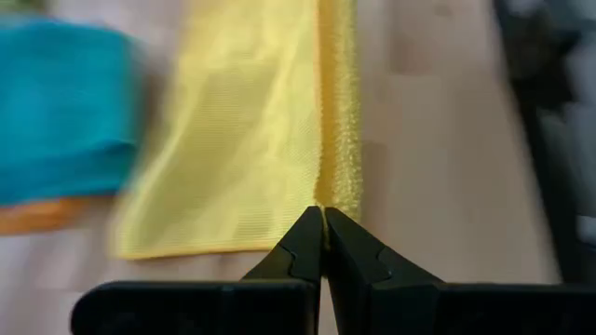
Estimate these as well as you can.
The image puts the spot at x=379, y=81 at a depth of eleven inches.
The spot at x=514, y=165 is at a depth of nine inches.
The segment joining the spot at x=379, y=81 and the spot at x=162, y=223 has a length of nine inches.
